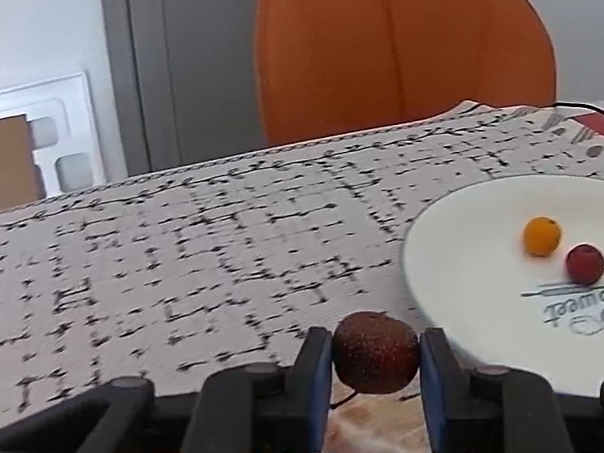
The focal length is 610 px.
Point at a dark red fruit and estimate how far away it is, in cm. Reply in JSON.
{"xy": [374, 347], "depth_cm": 13.8}
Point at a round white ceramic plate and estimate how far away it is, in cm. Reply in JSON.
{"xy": [509, 308], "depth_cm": 32.9}
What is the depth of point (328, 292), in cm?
34.3
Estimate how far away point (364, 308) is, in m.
0.331
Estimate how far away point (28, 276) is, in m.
0.352
